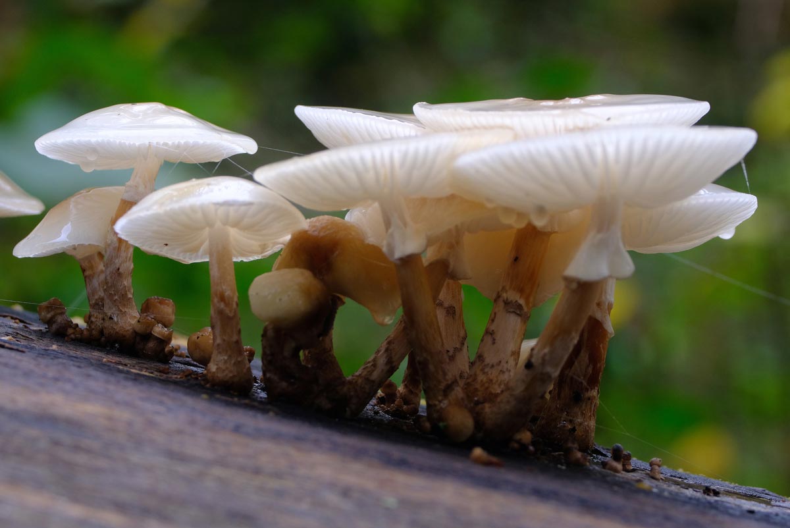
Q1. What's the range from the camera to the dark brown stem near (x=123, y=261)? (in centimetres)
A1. around 24.8 cm

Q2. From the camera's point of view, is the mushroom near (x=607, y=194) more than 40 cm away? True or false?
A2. false

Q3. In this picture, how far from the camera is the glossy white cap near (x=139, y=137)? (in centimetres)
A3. around 22.6 cm

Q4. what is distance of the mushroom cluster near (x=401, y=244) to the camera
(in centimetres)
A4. around 20.8 cm

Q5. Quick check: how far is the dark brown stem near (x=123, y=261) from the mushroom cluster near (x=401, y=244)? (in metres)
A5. around 0.077 m

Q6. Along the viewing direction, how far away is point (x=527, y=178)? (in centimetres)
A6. around 19.1 cm

